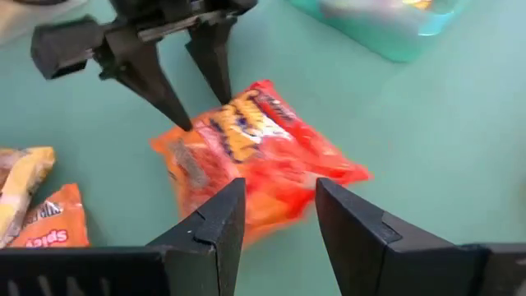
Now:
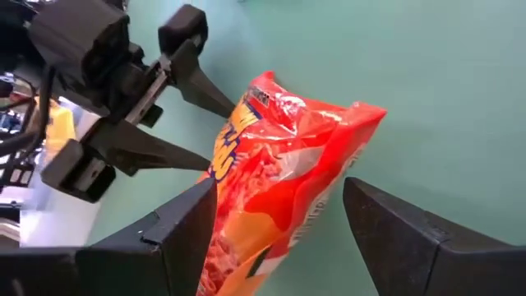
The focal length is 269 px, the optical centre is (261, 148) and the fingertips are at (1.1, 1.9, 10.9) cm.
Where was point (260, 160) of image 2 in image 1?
[288, 167]
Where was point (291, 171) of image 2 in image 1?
[312, 185]
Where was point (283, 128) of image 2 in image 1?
[308, 153]
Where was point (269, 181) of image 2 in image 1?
[293, 184]
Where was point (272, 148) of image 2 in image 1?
[299, 163]
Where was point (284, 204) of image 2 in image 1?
[301, 203]
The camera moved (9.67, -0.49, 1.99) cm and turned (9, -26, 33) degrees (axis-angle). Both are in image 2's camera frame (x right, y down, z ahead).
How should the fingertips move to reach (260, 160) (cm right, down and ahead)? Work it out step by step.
Match in image 1: (288, 167)
Lens distortion: small
Corrected for the turn = (288, 167) rotated by (-9, 26, -33) degrees = (443, 155)
Shift in x = 443 − 260 = 183 px
Pixels from centre = 443 − 261 = 182 px
Depth = (focal length × move right − pixels from centre × move ahead) / shift = (269 × 9.67 − 182 × 1.99) / 183 = (2601.23 − 362.18) / 183 = 2239.05 / 183 = 12.2 cm
Right of the camera = (x − centre x) × depth / focal length = (260 − 261) × 12.2 / 269 = 0.0 cm
Down from the camera = (y − centre y) × depth / focal length = (160 − 148) × 12.2 / 269 = 0.5 cm
Offset = (right, down, depth) − fingertips = (0.0, 0.5, 12.2) − (1.1, 1.9, 10.9) = (-1.1, -1.4, 1.3) cm
Between the fingers? no
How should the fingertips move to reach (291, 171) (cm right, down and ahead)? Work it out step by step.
Match in image 1: (312, 185)
Lens distortion: small
Corrected for the turn = (312, 185) rotated by (-9, 26, -33) degrees = (489, 157)
Shift in x = 489 − 291 = 198 px
Pixels from centre = 489 − 261 = 228 px
Depth = (focal length × move right − pixels from centre × move ahead) / shift = (269 × 9.67 − 228 × 1.99) / 198 = (2601.23 − 453.72) / 198 = 2147.51 / 198 = 10.8 cm
Right of the camera = (x − centre x) × depth / focal length = (291 − 261) × 10.8 / 269 = 1.2 cm
Down from the camera = (y − centre y) × depth / focal length = (171 − 148) × 10.8 / 269 = 0.9 cm
Offset = (right, down, depth) − fingertips = (1.2, 0.9, 10.8) − (1.1, 1.9, 10.9) = (0.1, -1.0, -0.1) cm
Between the fingers? yes
